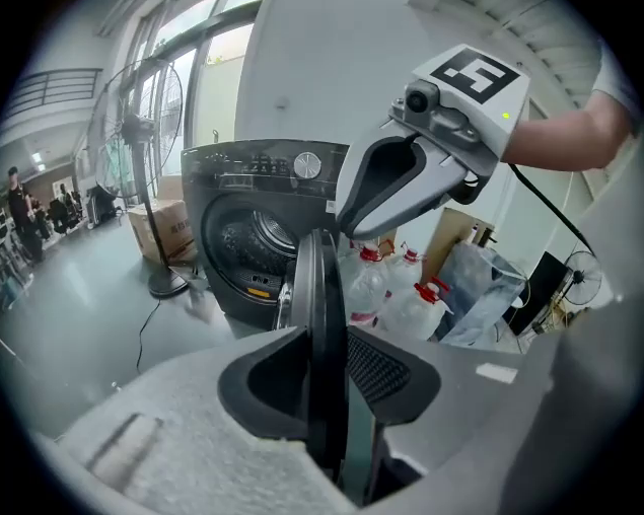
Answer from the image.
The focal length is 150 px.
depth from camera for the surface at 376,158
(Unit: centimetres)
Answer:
I'd estimate 11.8 centimetres.
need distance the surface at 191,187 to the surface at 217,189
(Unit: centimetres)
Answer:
Close to 13.7 centimetres.
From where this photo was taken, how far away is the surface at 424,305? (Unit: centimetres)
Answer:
That's 57.0 centimetres.
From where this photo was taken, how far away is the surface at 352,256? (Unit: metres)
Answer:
Approximately 0.633 metres.
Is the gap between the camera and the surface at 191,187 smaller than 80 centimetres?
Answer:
Yes
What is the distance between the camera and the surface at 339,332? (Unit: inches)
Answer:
The camera is 4.1 inches from the surface at 339,332.
